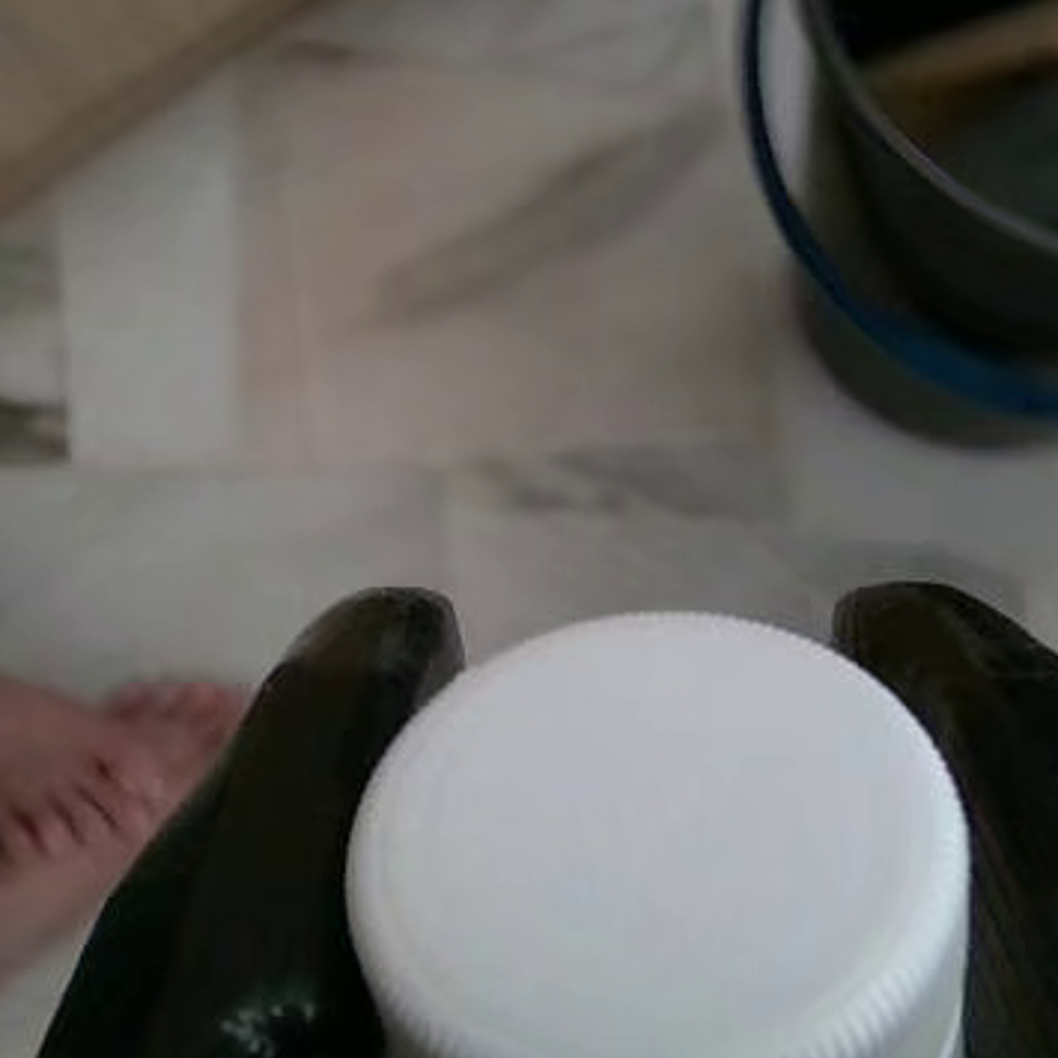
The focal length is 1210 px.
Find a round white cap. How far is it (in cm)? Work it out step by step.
Position in the image: (657, 859)
Opposite edges: (356, 932), (964, 932)
Apparent size = 964 − 356 = 608 px
True size ≈ 3.0 cm
Distance from the camera = focal length × true size ÷ apparent size = 1210 × 3.0 ÷ 608 = 6.0 cm
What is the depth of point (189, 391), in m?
0.734
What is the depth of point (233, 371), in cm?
73.7
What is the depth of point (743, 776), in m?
0.063
